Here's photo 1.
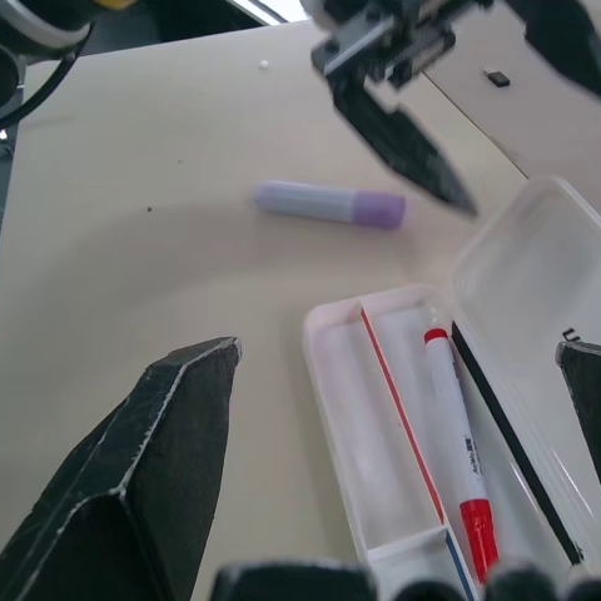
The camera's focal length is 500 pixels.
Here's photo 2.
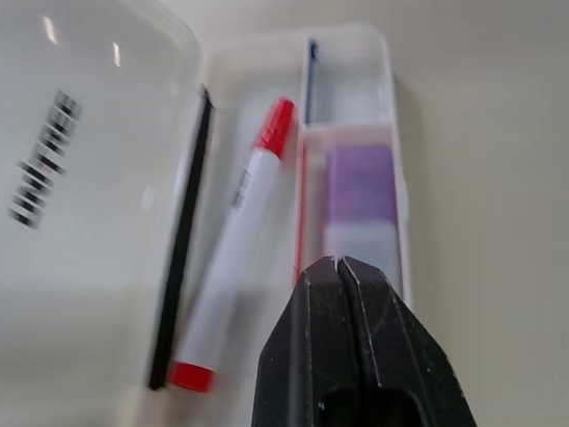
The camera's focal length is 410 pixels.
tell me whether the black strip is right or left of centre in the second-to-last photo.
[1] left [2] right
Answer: [2] right
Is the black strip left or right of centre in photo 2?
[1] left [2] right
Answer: [1] left
